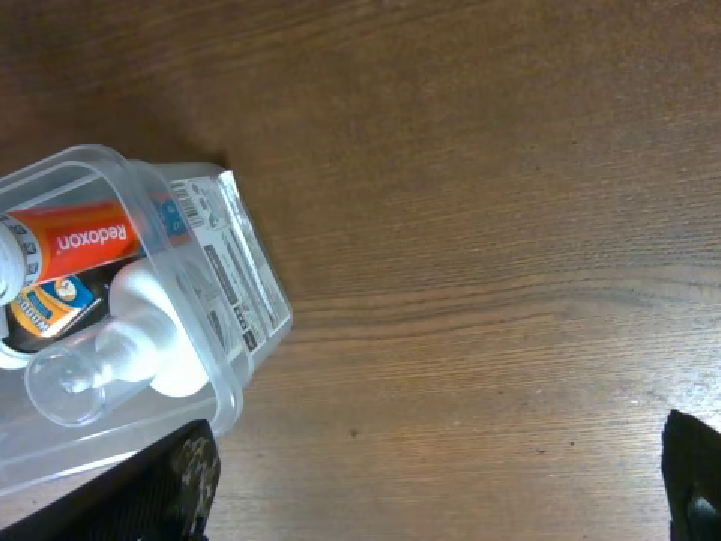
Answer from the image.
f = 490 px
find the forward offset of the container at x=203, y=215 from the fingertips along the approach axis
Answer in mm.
157mm.
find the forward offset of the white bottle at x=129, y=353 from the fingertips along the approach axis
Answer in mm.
81mm.
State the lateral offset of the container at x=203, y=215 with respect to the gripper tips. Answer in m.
0.108m left.
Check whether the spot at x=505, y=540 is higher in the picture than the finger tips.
No.
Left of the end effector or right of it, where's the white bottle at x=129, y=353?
Left.
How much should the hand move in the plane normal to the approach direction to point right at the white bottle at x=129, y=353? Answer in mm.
110mm left / 34mm down.
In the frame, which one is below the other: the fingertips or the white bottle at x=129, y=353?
The fingertips.
